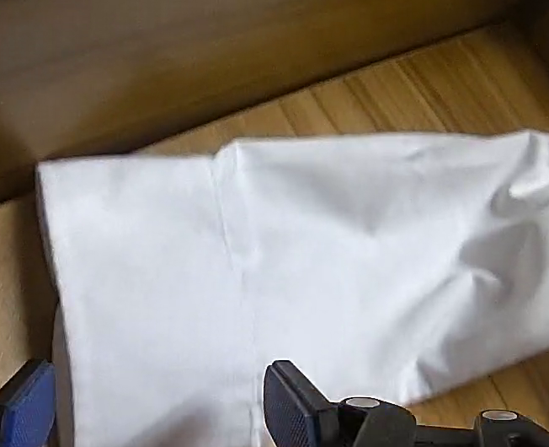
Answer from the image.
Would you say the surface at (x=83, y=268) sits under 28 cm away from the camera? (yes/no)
yes

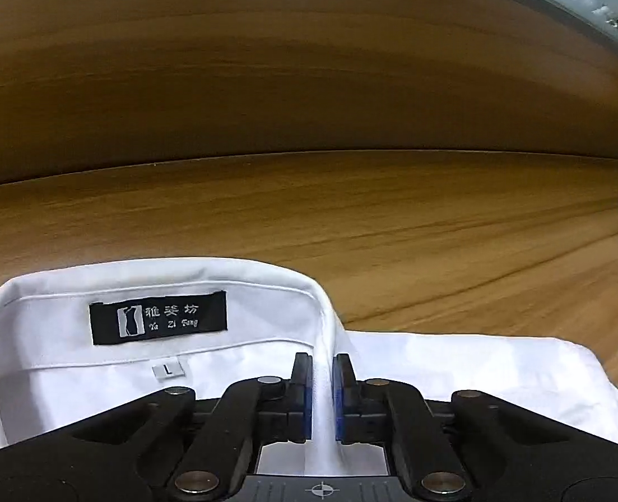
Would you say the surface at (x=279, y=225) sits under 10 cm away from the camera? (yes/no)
no

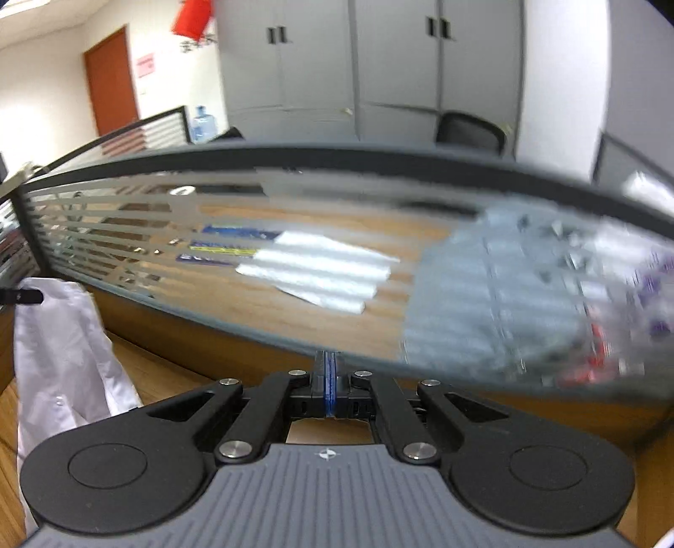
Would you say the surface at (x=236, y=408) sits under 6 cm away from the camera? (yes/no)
no

